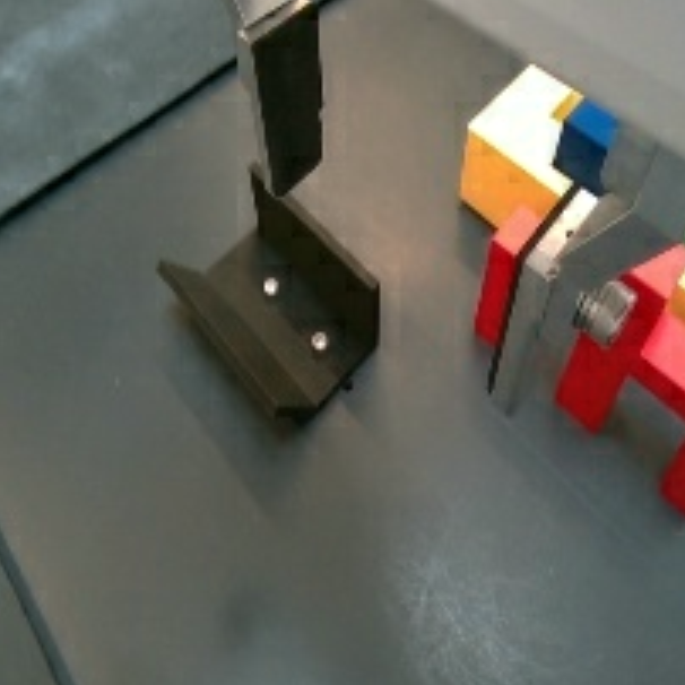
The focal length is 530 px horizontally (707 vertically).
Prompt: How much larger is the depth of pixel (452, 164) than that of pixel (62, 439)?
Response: About 10.0cm

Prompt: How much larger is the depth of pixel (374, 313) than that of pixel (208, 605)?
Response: About 4.6cm

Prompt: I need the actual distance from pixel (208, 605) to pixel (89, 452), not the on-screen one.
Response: About 11.0cm

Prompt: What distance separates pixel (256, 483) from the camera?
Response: About 31.6cm

